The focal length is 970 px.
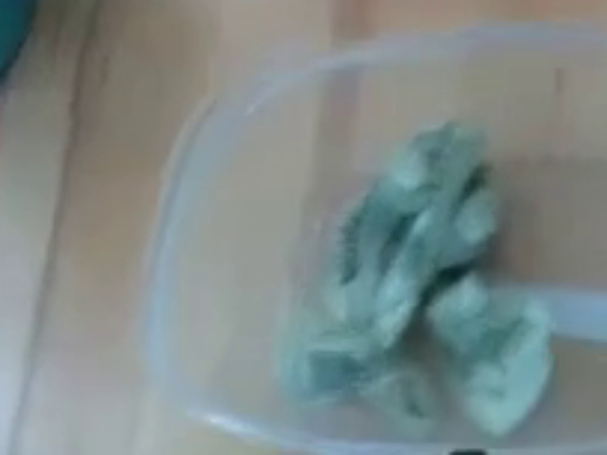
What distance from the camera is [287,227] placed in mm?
293

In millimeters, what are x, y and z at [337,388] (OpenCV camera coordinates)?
(9, 42, 256)

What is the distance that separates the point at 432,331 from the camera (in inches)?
9.57

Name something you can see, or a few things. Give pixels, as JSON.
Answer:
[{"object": "clear tub", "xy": [447, 263]}]

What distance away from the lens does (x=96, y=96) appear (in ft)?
1.163

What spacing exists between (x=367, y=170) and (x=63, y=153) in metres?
0.119

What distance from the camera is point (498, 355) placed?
0.233 meters

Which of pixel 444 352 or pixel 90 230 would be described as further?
pixel 90 230

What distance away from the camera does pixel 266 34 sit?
1.061 ft

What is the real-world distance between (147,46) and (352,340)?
0.147 meters

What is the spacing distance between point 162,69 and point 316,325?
0.410 feet

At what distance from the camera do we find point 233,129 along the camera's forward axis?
0.317m

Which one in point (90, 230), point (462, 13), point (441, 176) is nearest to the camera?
point (441, 176)

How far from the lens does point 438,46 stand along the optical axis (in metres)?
0.287

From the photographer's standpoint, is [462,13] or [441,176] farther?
[462,13]

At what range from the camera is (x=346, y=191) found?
28.6cm

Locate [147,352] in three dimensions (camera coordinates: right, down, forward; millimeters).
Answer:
(-46, 39, 306)

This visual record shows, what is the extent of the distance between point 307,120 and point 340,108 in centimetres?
1.1
